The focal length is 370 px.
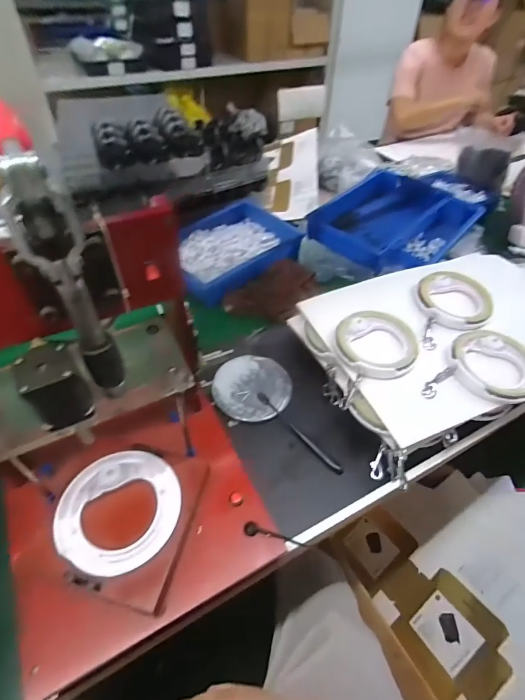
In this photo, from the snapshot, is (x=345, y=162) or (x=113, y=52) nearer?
(x=345, y=162)

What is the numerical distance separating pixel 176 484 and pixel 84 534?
108 mm

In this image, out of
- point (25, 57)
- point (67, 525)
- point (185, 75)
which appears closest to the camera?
point (67, 525)

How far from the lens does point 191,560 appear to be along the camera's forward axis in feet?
1.40

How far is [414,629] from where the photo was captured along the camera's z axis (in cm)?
85.5

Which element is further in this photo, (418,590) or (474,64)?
(474,64)

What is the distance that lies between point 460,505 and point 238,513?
78.8 cm

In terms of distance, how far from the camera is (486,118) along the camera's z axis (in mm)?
1483

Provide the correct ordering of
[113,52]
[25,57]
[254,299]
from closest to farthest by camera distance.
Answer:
1. [254,299]
2. [25,57]
3. [113,52]

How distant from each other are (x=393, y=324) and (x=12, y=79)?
219.8 centimetres

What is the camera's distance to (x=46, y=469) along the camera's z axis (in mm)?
490

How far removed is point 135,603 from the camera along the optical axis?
0.38 meters

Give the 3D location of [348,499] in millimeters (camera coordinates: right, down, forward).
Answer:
(127, 220, 549)

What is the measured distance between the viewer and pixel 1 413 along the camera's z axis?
0.34 meters

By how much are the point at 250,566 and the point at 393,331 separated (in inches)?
15.64

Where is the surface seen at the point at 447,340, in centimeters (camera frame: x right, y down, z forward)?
(30.8, -1.5, 62.1)

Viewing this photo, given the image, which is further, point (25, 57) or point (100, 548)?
point (25, 57)

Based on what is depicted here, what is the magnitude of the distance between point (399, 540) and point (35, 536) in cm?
90.2

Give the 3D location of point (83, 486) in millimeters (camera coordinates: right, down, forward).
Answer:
(-211, 160, 439)

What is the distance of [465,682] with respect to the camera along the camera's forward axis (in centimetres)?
72.7

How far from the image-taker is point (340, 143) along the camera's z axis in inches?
44.49

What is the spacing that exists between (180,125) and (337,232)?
1.313 ft

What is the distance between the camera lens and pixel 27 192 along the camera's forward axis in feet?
0.68
